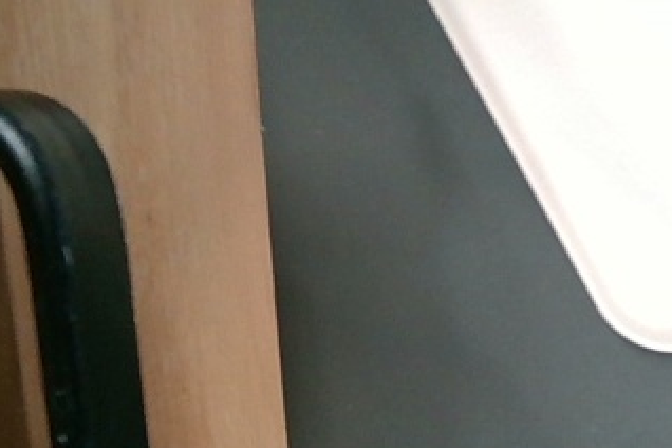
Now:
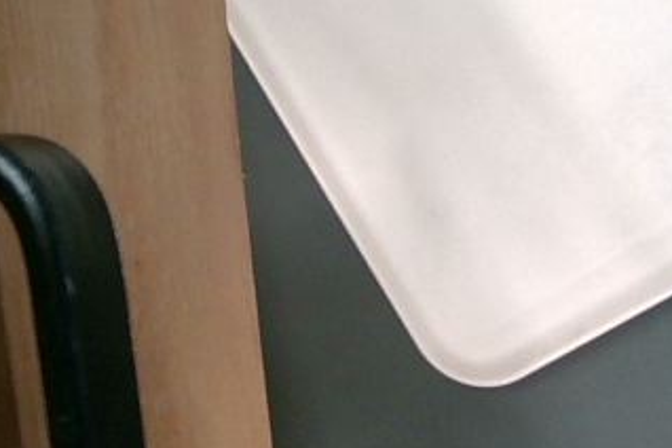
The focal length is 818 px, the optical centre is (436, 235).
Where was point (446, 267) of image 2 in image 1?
[635, 224]
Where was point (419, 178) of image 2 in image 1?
[611, 128]
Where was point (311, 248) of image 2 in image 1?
[482, 198]
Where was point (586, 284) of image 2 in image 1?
out of view
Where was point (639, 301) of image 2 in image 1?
out of view
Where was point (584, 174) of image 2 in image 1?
out of view
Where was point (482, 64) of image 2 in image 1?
out of view
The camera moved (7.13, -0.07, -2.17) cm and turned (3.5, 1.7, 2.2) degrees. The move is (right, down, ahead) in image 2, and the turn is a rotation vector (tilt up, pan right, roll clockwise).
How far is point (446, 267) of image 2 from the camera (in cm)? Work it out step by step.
Same point in image 1: (635, 224)
Lens distortion: small
Corrected for the turn = (635, 224) rotated by (-3.5, -1.7, -2.2) degrees = (610, 267)
Disparity in x = 610 - 446 = 164 px
Pixels from centre = 610 - 436 = 174 px
Depth = (focal length * move right - pixels from centre * move ahead) / disparity = (818 * 7.13 - 174 * (-2.17)) / 164 = (5832.34 - (-377.58)) / 164 = 6209.92 / 164 = 37.9 cm
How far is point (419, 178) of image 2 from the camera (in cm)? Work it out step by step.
Same point in image 1: (611, 128)
Lens distortion: small
Corrected for the turn = (611, 128) rotated by (-3.5, -1.7, -2.2) degrees = (582, 173)
Disparity in x = 582 - 419 = 163 px
Pixels from centre = 582 - 436 = 146 px
Depth = (focal length * move right - pixels from centre * move ahead) / disparity = (818 * 7.13 - 146 * (-2.17)) / 163 = (5832.34 - (-316.82)) / 163 = 6149.16 / 163 = 37.7 cm
